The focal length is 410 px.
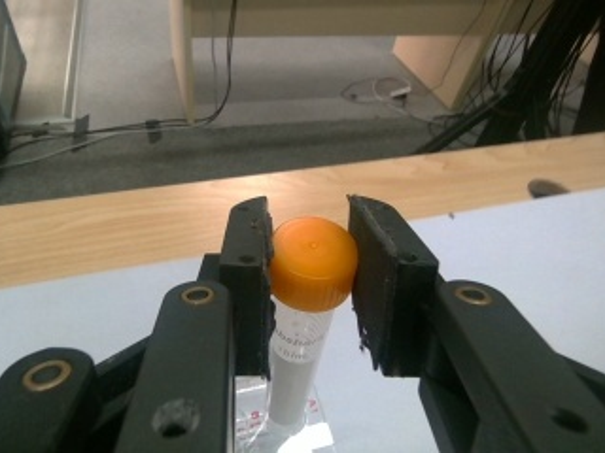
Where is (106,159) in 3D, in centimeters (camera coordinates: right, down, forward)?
(-66.2, -22.7, 133.2)

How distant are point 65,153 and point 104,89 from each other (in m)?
0.437

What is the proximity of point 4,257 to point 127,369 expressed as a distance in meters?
0.295

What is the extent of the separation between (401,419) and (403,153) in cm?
145.1

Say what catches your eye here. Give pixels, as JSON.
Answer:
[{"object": "sample tube", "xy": [301, 312]}]

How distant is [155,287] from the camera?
10.65 inches

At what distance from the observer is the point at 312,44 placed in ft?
7.155

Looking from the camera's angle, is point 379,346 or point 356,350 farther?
point 356,350

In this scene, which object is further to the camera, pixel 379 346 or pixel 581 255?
pixel 581 255

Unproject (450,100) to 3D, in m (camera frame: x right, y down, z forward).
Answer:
(0.644, -0.552, 1.857)

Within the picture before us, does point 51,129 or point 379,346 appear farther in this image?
point 51,129

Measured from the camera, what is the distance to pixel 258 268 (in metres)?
0.077

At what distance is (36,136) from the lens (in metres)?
1.357

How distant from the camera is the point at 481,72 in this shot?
1756 millimetres

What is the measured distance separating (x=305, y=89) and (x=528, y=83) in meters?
0.867

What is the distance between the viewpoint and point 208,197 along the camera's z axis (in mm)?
365

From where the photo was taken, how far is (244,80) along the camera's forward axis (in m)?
1.827

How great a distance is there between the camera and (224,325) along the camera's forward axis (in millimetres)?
63
